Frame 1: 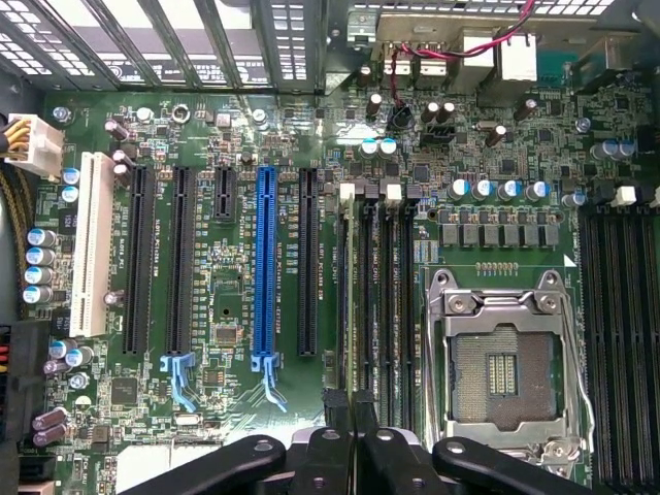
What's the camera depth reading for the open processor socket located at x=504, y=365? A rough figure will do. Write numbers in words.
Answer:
twenty centimetres
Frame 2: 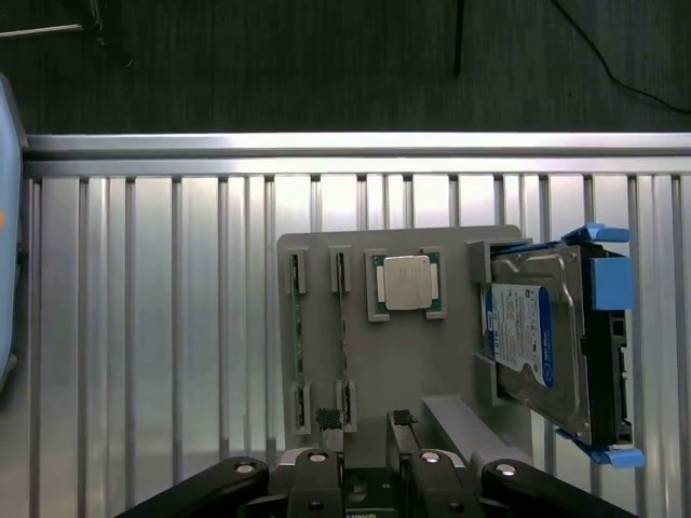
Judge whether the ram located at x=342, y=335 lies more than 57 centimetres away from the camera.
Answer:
nope
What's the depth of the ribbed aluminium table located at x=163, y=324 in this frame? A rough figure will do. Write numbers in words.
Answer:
thirty-six centimetres
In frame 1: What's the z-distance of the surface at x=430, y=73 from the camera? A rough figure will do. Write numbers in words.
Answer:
twenty centimetres
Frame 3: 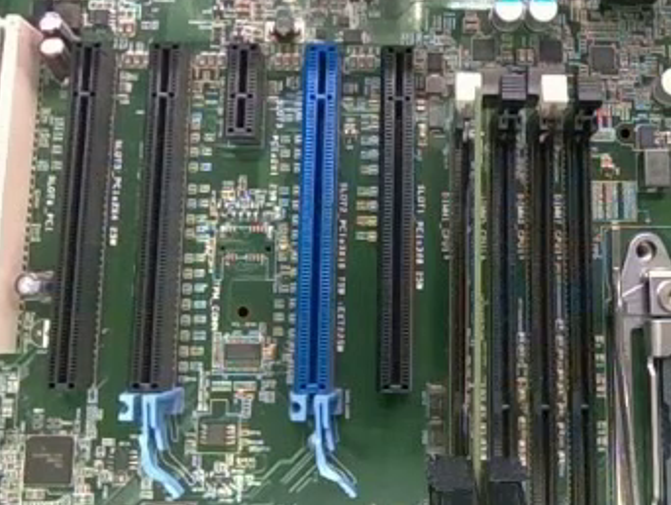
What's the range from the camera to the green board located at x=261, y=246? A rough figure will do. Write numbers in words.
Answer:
twenty-one centimetres
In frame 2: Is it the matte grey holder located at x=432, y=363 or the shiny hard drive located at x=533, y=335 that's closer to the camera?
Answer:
the shiny hard drive
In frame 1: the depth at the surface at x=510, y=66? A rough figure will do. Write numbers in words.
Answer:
nineteen centimetres
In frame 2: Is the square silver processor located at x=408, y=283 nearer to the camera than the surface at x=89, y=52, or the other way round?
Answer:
the square silver processor located at x=408, y=283
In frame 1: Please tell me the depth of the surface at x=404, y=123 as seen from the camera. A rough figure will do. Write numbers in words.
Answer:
twenty-one centimetres
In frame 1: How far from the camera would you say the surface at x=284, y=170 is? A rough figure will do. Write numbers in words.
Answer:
twenty-one centimetres
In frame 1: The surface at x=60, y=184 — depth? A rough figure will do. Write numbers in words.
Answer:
twenty centimetres
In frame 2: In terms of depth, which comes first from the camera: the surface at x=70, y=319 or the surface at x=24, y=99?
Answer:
the surface at x=70, y=319
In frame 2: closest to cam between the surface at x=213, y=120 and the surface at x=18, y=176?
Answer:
the surface at x=18, y=176
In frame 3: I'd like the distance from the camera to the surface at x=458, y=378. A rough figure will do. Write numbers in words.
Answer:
twenty centimetres
